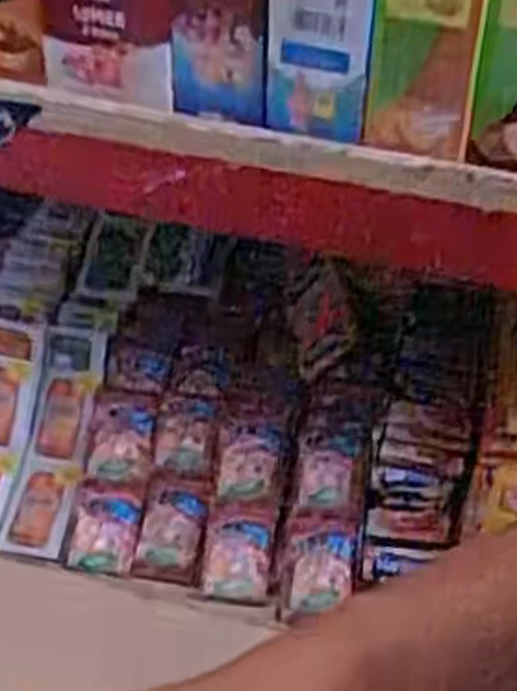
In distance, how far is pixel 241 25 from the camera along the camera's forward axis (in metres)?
0.588

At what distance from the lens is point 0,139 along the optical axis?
0.670 meters

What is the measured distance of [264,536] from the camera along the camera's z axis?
35.46 inches

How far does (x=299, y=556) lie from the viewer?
88.4 centimetres

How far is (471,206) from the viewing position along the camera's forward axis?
580 millimetres

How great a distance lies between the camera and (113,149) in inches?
25.05

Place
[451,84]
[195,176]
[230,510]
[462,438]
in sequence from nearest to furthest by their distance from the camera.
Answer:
1. [451,84]
2. [195,176]
3. [462,438]
4. [230,510]

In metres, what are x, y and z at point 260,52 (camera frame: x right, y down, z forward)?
(0.001, -0.159, 0.593)

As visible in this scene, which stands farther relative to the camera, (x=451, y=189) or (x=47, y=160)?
(x=47, y=160)

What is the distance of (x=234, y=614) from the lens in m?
0.882

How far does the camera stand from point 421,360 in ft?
2.839

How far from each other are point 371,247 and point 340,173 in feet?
0.159

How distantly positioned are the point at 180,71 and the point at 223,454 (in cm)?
40.7

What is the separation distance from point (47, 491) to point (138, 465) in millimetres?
87

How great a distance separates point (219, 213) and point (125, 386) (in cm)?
34.5

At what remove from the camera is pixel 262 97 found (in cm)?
60.4

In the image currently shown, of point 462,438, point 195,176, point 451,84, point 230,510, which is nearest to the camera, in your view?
point 451,84

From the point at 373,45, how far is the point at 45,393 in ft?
1.676

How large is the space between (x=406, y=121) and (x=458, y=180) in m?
0.043

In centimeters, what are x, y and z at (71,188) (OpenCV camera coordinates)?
(-11.9, -9.9, 68.4)

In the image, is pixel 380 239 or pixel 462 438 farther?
pixel 462 438

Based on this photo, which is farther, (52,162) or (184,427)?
(184,427)

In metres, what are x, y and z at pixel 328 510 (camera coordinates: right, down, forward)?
(0.060, 0.140, 0.887)
